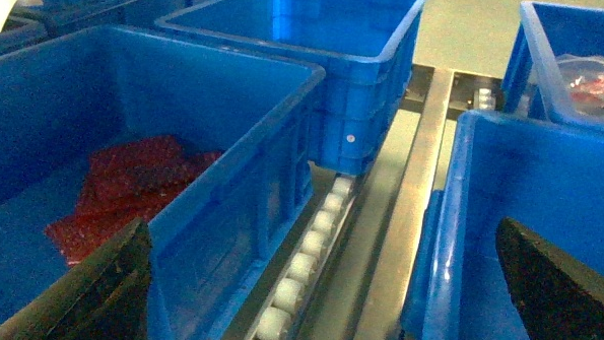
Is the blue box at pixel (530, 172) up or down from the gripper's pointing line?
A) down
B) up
A
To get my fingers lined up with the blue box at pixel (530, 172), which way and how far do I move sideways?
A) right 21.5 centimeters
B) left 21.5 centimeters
A
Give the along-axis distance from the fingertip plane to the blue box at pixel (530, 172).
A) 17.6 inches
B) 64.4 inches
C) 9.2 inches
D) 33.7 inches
C
